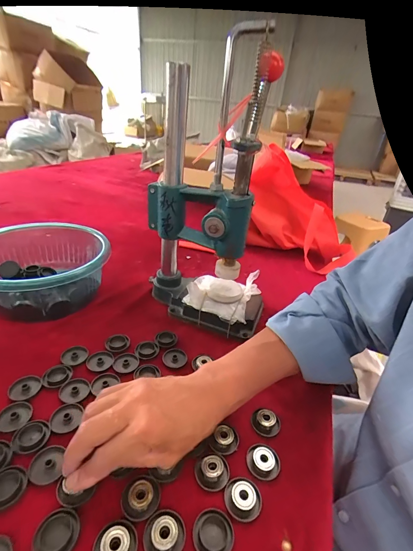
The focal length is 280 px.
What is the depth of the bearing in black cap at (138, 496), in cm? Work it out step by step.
Edges: (140, 476), (140, 522)
Real size ≈ 4.0 cm
Size in the image = 522 - 476 = 46 px
Depth = focal length * real size / size in the image = 280 * 4.0 / 46 = 24.3 cm
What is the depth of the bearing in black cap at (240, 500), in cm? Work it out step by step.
Edges: (242, 478), (242, 522)
Real size ≈ 4.1 cm
Size in the image = 522 - 478 = 44 px
Depth = focal length * real size / size in the image = 280 * 4.1 / 44 = 26.1 cm
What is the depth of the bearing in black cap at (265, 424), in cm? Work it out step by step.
Edges: (251, 422), (280, 422)
Real size ≈ 3.3 cm
Size in the image = 280 - 251 = 29 px
Depth = focal length * real size / size in the image = 280 * 3.3 / 29 = 31.9 cm
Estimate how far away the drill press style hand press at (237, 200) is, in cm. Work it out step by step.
Edges: (237, 23), (178, 318)
Real size ≈ 44.9 cm
Size in the image = sqrt((237 - 178)^2 + (318 - 23)^2) = 301 px
Depth = focal length * real size / size in the image = 280 * 44.9 / 301 = 41.8 cm
